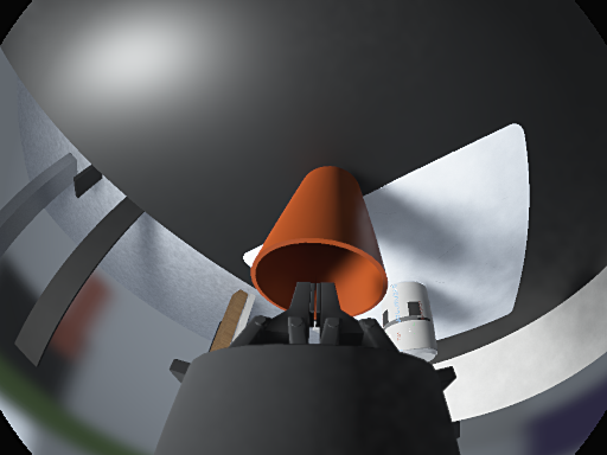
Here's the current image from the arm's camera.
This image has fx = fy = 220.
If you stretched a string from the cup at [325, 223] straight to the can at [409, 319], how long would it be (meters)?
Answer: 0.208 m
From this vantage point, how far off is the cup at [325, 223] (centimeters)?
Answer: 11.7 cm
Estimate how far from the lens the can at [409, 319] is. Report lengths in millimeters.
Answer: 238 mm
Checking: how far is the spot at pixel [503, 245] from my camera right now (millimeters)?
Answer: 217 mm
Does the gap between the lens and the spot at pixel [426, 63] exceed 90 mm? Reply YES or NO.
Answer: YES
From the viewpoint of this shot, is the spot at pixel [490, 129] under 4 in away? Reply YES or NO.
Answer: NO
